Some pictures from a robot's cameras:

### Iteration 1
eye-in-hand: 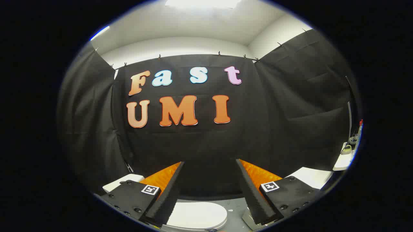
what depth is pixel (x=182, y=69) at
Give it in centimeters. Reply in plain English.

Around 116.3 cm.


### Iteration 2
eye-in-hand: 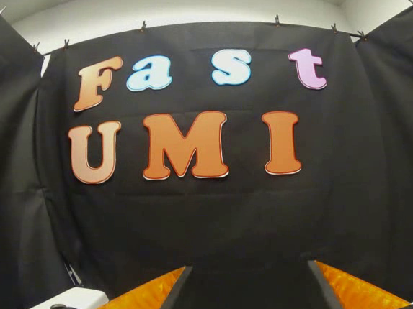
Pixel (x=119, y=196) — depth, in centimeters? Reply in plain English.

About 108.0 cm from the camera.

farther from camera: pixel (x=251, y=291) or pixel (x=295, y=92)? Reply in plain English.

Pixel (x=295, y=92), I'd say.

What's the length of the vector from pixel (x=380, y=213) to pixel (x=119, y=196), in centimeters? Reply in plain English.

Approximately 130.2 cm.

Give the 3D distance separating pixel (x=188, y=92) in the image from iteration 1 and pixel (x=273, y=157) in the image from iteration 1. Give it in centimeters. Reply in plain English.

I'd say 131.5 cm.


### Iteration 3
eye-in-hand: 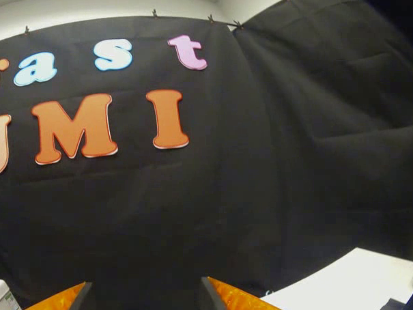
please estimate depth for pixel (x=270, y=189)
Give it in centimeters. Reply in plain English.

I'd estimate 118.3 cm.

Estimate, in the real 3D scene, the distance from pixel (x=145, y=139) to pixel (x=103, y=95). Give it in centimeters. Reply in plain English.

Just about 34.2 cm.

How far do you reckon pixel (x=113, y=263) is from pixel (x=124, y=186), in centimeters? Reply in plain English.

Around 43.7 cm.

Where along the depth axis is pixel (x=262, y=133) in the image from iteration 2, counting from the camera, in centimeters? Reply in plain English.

About 109.2 cm from the camera.


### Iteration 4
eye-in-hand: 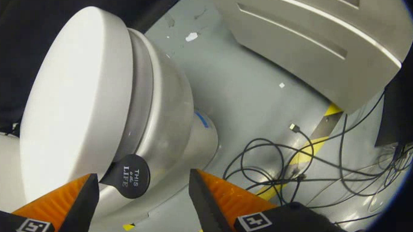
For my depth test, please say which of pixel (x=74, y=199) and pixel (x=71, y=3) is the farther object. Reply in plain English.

Pixel (x=71, y=3), I'd say.

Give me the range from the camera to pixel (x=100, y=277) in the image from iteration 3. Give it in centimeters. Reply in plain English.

Approximately 83.8 cm.


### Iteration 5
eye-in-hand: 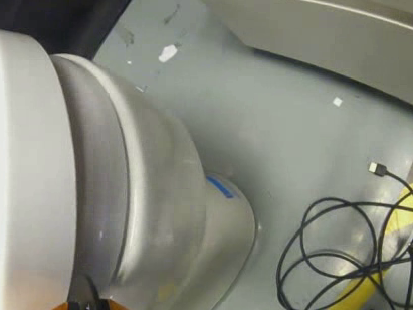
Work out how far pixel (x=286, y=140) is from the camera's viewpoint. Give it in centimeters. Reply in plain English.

Estimated at 54.5 cm.

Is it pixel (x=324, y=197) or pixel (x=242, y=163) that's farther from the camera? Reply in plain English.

That's pixel (x=242, y=163).

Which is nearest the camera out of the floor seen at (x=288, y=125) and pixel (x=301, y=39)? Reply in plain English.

Looks like pixel (x=301, y=39).

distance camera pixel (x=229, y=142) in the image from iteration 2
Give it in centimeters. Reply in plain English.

That's 108.8 cm.

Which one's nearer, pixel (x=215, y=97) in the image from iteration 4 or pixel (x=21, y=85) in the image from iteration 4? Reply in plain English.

Looks like pixel (x=215, y=97) in the image from iteration 4.

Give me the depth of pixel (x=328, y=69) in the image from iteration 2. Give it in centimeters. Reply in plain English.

Approximately 120.6 cm.

